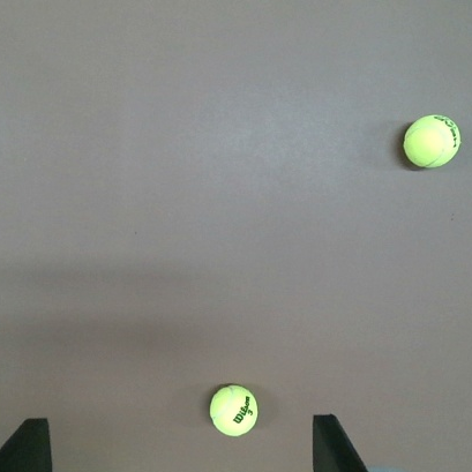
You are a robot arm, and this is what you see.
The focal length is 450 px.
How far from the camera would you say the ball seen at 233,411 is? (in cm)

61.6 centimetres

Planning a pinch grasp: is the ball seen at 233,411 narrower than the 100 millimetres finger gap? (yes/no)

yes

